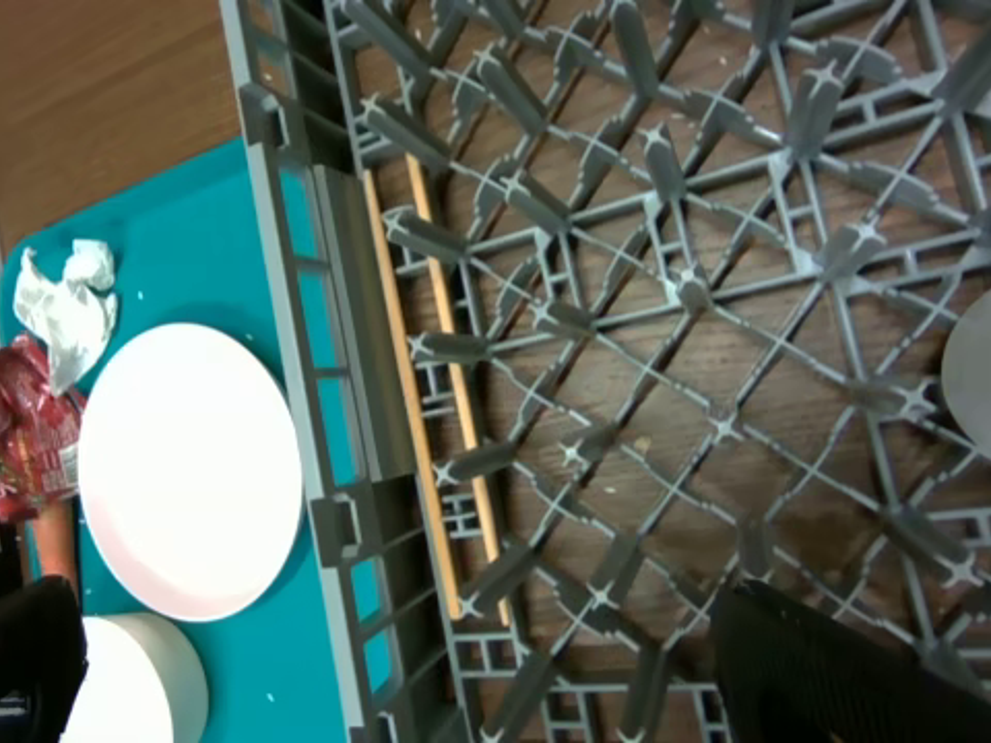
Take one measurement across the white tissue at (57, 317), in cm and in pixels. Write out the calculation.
True span ≈ 6.5 cm
Edge pixels: (20, 321), (117, 312)
Apparent span = √((117 − 20)² + (321 − 312)²) = 97 px
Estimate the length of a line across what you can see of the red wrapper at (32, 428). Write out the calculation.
True span ≈ 12.6 cm
Edge pixels: (25, 518), (39, 343)
Apparent span = √((39 − 25)² + (518 − 343)²) = 176 px
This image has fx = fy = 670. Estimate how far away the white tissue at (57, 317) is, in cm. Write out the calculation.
Distance = focal length × true span / apparent span = 670 × 6.5 / 97 = 44.9 cm
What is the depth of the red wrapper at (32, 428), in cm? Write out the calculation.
Distance = focal length × true span / apparent span = 670 × 12.6 / 176 = 48.0 cm
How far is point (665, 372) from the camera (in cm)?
30.9
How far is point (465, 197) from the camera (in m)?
0.356
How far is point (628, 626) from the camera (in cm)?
31.1
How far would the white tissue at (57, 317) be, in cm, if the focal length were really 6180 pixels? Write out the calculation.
Distance = focal length × true span / apparent span = 6180 × 6.5 / 97 = 414.1 cm
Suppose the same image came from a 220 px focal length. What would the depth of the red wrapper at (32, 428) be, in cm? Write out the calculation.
Distance = focal length × true span / apparent span = 220 × 12.6 / 176 = 15.8 cm
